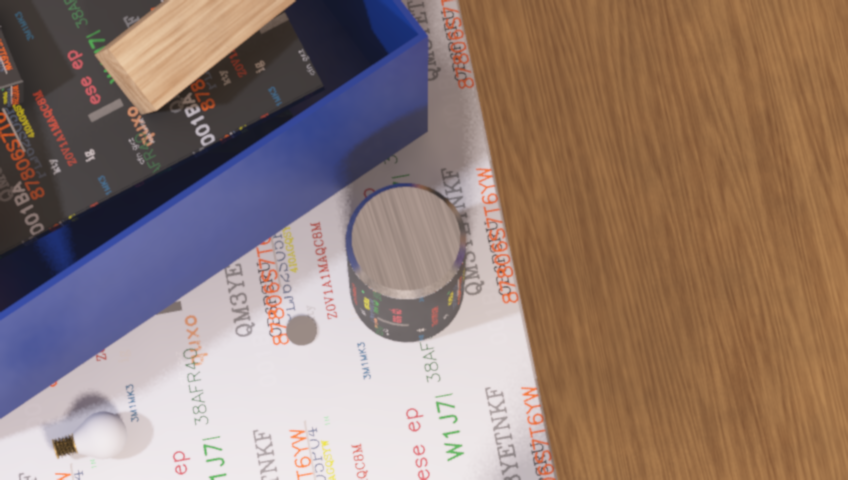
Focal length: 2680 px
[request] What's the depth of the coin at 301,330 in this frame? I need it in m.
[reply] 1.72 meters
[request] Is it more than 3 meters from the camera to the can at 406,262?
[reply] nope
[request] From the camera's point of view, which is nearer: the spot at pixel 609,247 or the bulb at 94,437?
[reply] the bulb at 94,437
